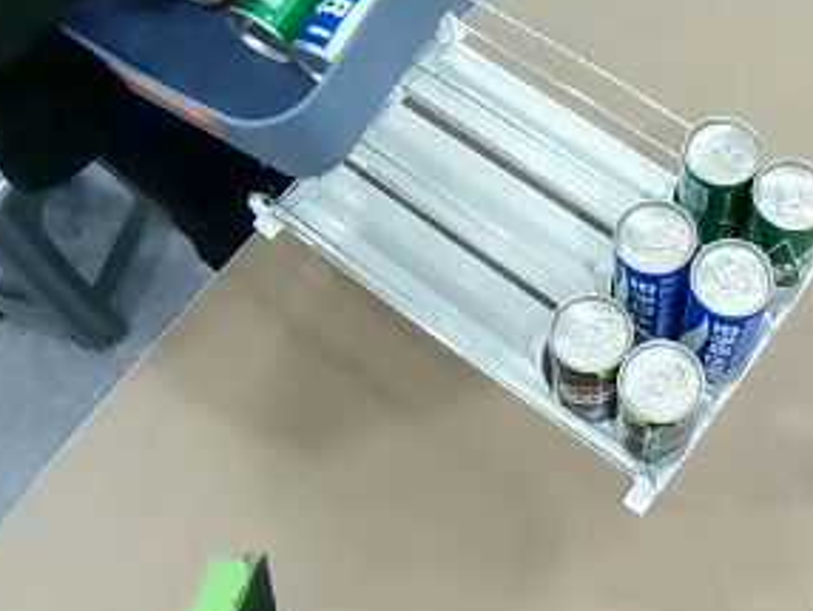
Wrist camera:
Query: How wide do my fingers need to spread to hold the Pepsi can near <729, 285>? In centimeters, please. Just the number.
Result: 4.7
